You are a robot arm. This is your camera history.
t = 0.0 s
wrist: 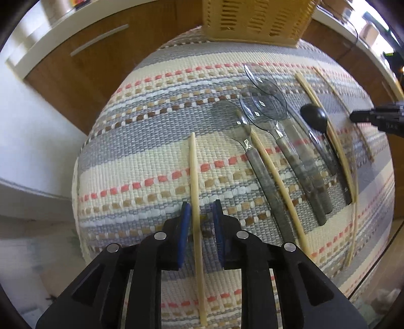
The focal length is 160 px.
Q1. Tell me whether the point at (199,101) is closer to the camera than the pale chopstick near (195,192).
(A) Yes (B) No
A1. (B)

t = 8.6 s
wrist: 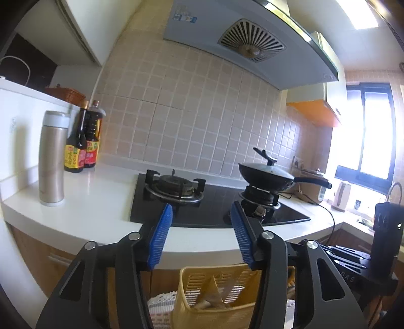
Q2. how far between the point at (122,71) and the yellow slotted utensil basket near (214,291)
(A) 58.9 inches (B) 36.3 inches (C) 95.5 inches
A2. (B)

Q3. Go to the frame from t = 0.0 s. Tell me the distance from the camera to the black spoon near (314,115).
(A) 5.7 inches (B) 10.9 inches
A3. (A)

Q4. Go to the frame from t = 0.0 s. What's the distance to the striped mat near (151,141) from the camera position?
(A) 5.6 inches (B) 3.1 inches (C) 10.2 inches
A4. (A)

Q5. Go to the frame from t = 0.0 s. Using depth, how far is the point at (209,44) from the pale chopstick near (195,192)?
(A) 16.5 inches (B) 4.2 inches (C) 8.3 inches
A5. (C)

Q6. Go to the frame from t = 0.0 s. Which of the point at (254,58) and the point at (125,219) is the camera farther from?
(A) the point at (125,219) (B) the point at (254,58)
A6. (B)

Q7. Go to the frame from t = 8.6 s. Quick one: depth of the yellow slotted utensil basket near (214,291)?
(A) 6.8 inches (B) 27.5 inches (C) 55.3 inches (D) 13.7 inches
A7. (A)

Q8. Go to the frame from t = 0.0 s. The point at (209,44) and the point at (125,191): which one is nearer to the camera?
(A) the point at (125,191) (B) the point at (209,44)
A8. (A)

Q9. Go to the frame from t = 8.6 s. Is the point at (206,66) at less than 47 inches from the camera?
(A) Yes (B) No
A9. (A)

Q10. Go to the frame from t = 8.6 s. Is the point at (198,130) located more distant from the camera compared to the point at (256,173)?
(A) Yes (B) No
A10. (A)

